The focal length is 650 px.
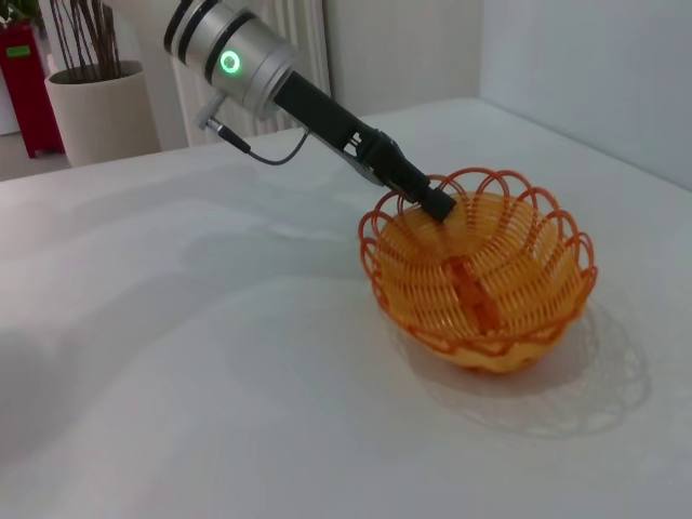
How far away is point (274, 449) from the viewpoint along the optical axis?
327 mm

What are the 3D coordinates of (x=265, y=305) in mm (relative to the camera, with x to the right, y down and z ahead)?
(-60, 30, 445)

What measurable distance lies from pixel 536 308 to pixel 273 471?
0.571 ft

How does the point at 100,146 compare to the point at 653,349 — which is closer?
the point at 653,349

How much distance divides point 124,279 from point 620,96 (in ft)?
1.527

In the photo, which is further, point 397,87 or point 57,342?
point 397,87

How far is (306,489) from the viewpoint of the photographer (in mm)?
303

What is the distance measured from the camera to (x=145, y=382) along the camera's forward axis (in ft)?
1.255

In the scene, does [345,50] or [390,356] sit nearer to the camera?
[390,356]

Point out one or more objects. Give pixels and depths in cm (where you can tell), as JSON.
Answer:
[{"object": "potted plant", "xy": [92, 103], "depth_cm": 181.9}, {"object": "basket", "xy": [487, 293]}]

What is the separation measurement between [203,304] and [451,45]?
3.252ft

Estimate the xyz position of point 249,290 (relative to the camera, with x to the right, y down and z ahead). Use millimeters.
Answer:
(-74, 21, 465)

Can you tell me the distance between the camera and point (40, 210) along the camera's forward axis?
625mm

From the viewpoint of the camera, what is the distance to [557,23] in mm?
672

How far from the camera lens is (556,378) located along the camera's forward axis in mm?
357

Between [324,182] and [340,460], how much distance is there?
362 mm

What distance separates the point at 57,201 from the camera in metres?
0.641

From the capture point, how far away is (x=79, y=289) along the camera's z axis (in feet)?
1.591
